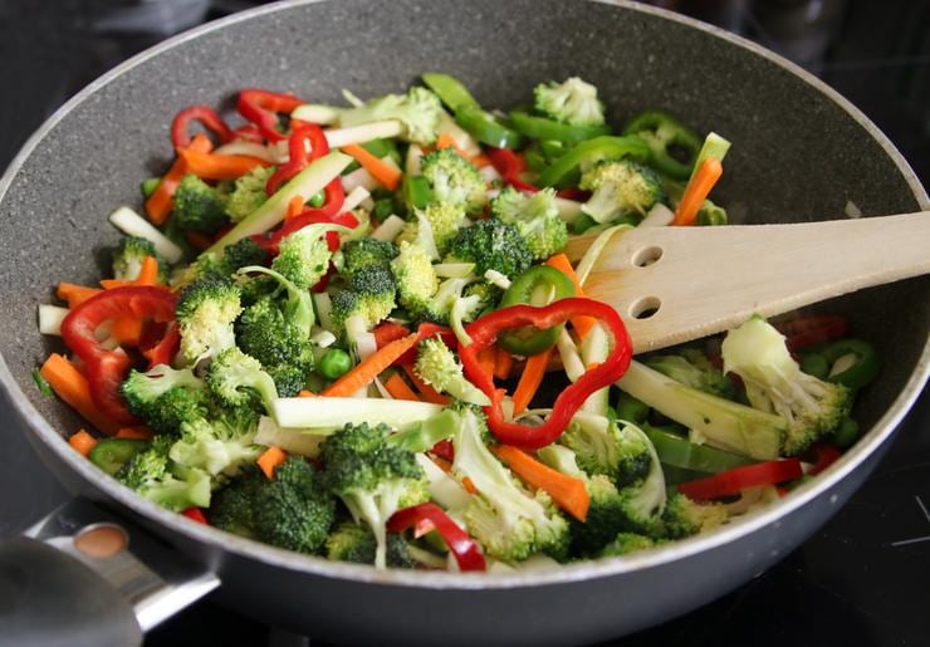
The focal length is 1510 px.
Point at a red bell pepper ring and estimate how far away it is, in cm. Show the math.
Position in the image: (571, 392)
Edge pixels: (484, 408), (622, 322)
Span in pixels = √((622 − 484)² + (408 − 322)²) = 163 px
Real span ≈ 4.8 cm
Depth = focal length × real span / span in pixels = 1510 × 4.8 / 163 = 44.5 cm
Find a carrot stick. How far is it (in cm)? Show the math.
Position in the image: (371, 367)
Edge pixels: (327, 396), (417, 334)
Span in pixels = √((417 − 327)² + (396 − 334)²) = 109 px
Real span ≈ 3.2 cm
Depth = focal length × real span / span in pixels = 1510 × 3.2 / 109 = 44.3 cm
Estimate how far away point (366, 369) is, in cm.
44.1
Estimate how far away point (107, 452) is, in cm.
43.5
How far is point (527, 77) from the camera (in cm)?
56.0
